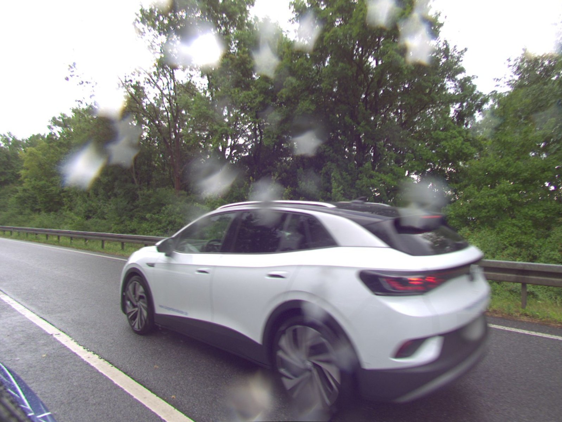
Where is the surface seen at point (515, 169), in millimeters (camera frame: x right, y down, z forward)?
(6168, -1060, 8989)

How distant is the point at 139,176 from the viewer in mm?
25696

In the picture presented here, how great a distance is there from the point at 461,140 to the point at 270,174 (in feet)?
26.6

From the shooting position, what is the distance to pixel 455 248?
80.9 inches

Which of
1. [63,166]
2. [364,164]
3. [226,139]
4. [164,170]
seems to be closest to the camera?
[364,164]

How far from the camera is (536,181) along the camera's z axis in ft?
29.7

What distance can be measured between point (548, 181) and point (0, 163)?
55.3 metres

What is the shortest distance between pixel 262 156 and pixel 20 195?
33495mm

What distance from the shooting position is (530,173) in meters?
8.69

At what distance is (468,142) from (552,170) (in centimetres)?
291

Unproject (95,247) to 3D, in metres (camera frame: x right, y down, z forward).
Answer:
(-9.01, 1.74, 17.38)

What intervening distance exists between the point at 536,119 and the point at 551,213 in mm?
7240

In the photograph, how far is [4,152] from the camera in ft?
153

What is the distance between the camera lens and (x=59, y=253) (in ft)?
49.8

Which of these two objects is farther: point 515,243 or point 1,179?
point 1,179

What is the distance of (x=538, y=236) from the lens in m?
1.78

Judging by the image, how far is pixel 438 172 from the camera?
11.5m

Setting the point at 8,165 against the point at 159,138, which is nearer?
the point at 159,138

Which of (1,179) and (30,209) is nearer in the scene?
(30,209)

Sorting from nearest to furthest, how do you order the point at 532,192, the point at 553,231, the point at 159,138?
the point at 553,231
the point at 532,192
the point at 159,138

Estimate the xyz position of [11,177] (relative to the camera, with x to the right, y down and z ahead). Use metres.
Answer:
(-33.72, -4.08, 45.13)

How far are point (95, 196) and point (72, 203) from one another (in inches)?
277

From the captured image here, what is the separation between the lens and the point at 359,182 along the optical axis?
11670 millimetres
